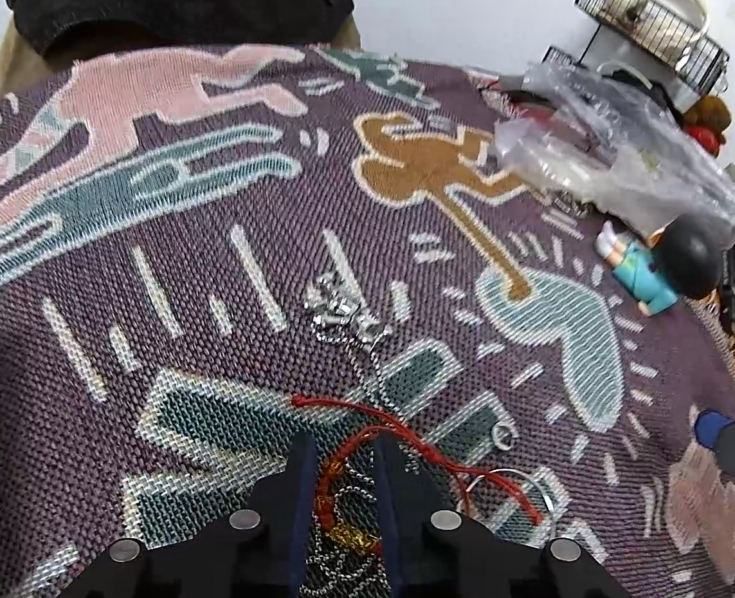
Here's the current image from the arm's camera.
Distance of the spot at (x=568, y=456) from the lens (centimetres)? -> About 16cm from the camera.
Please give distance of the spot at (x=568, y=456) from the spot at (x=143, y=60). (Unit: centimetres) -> 38cm or so.
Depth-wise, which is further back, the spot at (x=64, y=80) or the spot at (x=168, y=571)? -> The spot at (x=64, y=80) is farther.
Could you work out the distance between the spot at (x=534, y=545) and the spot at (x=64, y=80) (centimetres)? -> Around 40cm.
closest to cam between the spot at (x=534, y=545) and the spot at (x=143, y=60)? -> Closer: the spot at (x=534, y=545)
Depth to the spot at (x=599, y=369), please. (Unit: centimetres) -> 20cm from the camera.
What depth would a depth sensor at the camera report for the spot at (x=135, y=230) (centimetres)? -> Estimated at 16cm.
